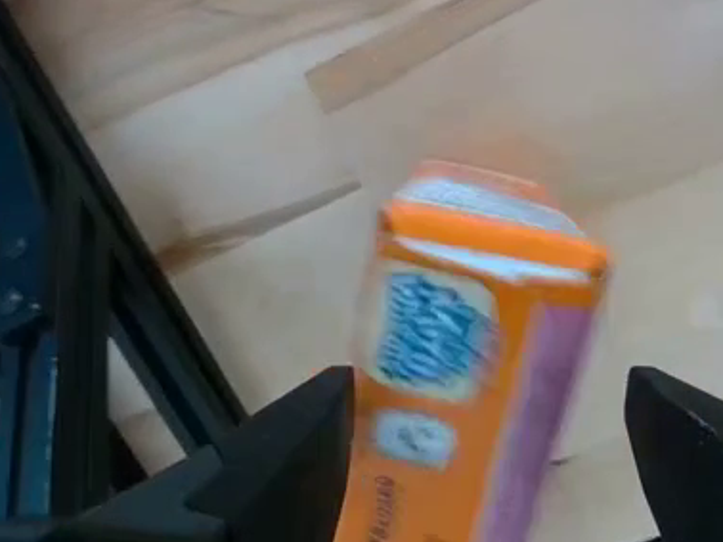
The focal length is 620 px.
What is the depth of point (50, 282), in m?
0.196
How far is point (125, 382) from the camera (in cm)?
26.2
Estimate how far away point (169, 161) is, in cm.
23.4
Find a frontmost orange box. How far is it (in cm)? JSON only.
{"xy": [486, 274], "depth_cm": 11.5}
